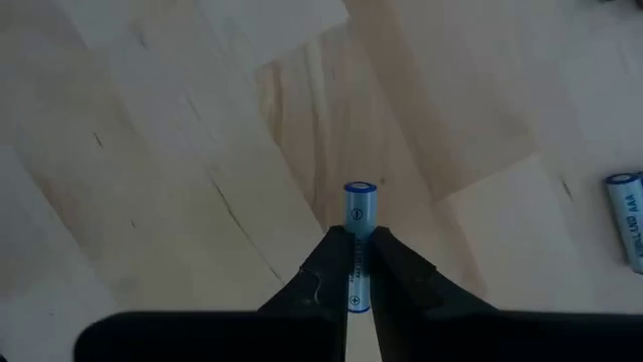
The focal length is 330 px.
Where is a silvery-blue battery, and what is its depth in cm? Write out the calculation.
Location: (360, 224)
Edge pixels: (360, 182), (360, 312)
Span in the image = 312 − 182 = 130 px
True span ≈ 3.8 cm
Depth = focal length × true span / span in the image = 330 × 3.8 / 130 = 9.6 cm
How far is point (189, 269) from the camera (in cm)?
13.7
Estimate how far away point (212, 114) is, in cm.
12.6
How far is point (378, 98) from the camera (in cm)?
12.6
